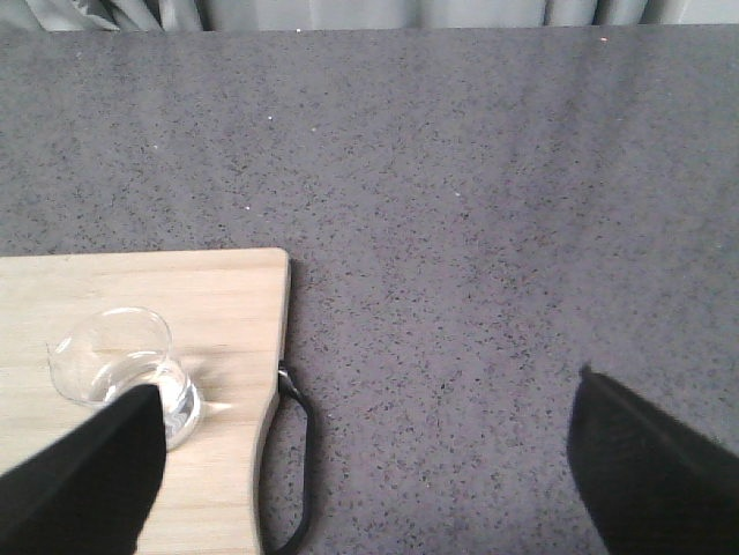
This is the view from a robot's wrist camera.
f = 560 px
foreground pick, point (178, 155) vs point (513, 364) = point (513, 364)
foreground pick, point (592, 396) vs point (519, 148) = point (592, 396)
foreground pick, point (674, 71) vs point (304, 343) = point (304, 343)
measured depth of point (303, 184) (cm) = 42.9
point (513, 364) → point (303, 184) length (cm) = 20.7
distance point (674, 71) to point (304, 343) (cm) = 42.5
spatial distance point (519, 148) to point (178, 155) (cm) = 27.2
